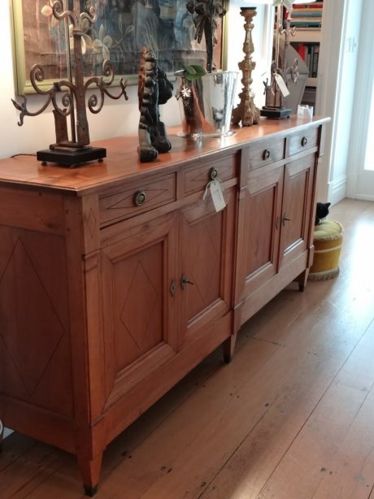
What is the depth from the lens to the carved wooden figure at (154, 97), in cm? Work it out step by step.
Edge pixels: (149, 49), (149, 162)
Actual size across the view ≈ 34.2 cm
Apparent size = 162 − 49 = 113 px
Focal length ≈ 580 px
Distance from the camera = focal length × actual size / apparent size = 580 × 34.2 / 113 = 175.5 cm
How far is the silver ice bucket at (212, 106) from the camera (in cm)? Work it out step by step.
Edge pixels: (213, 71), (213, 137)
Actual size across the view ≈ 25.6 cm
Apparent size = 137 − 71 = 66 px
Distance from the camera = focal length × actual size / apparent size = 580 × 25.6 / 66 = 225.0 cm
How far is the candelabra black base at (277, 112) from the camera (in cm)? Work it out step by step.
Edge pixels: (260, 112), (291, 114)
Actual size across the view ≈ 15.2 cm
Apparent size = √((291 − 260)² + (114 − 112)²) = 31 px
Distance from the camera = focal length × actual size / apparent size = 580 × 15.2 / 31 = 284.4 cm
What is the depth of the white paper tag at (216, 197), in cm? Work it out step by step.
Edge pixels: (213, 180), (221, 210)
Actual size across the view ≈ 10.9 cm
Apparent size = √((221 − 213)² + (210 − 180)²) = 31 px
Distance from the camera = focal length × actual size / apparent size = 580 × 10.9 / 31 = 203.9 cm
